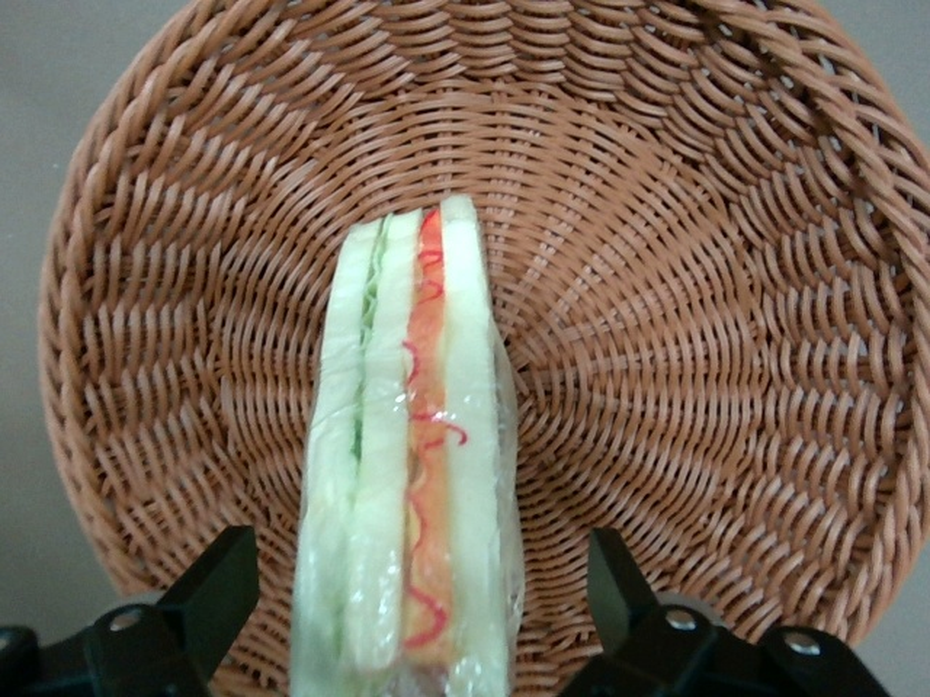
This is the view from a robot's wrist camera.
1. From the wrist camera view, is the basket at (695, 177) on the gripper's left side? Return a boolean.
false
2. Estimate how much forward motion is left before the fingertips draw level with the basket. Spell it out.
five centimetres
